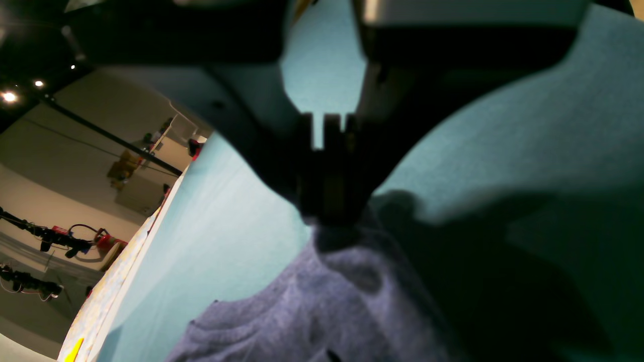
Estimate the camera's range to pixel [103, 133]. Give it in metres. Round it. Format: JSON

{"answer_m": 0.99}

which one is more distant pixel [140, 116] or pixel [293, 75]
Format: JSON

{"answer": "pixel [140, 116]"}

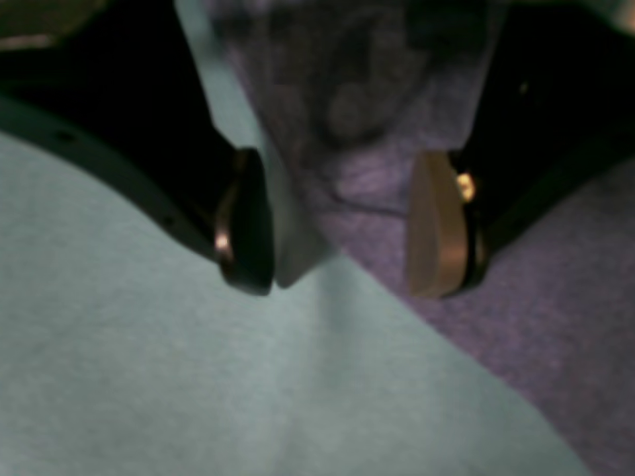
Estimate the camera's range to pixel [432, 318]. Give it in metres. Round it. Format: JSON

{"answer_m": 0.12}

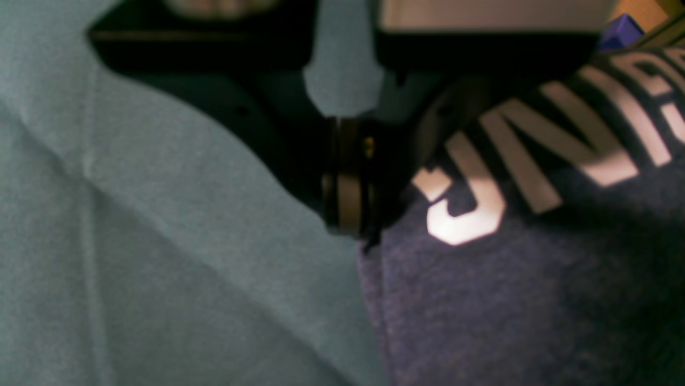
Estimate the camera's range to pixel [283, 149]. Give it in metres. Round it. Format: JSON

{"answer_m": 0.07}

